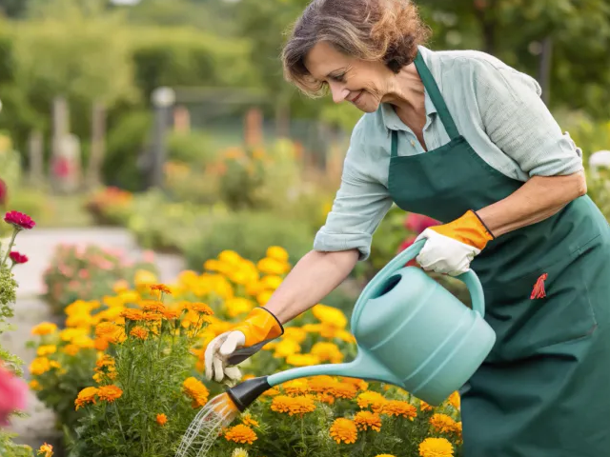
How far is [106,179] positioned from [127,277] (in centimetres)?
1161

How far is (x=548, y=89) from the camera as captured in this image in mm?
5332

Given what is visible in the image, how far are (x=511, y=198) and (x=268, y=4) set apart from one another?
1328 cm

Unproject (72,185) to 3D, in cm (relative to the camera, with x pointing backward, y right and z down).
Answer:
(-1467, -386, -72)

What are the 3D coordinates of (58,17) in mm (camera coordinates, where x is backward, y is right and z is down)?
(-16889, -4737, -4059)

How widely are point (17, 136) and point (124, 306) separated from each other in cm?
1356

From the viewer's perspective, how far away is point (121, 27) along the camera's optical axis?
17.5 m

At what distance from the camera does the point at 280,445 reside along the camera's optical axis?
2.03m

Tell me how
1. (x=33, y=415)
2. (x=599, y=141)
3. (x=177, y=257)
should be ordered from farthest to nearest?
(x=177, y=257) → (x=599, y=141) → (x=33, y=415)

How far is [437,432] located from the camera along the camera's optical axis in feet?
6.77

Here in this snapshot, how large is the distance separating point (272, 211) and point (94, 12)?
10.9 m

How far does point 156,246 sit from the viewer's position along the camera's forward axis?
8.11m

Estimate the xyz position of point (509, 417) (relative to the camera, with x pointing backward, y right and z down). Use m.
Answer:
(-1.94, 0.45, 0.41)

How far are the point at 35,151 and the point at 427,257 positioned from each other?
14.0 metres

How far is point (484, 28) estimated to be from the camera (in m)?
4.74

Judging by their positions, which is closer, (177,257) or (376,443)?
(376,443)

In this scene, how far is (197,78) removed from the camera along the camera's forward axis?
59.1ft

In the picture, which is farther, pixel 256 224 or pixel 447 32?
pixel 256 224

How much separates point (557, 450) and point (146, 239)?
21.3 feet

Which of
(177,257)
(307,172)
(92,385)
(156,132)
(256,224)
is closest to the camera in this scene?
(92,385)

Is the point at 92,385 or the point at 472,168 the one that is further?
the point at 92,385

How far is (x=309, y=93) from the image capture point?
2.01 metres

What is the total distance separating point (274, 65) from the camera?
14.6 m
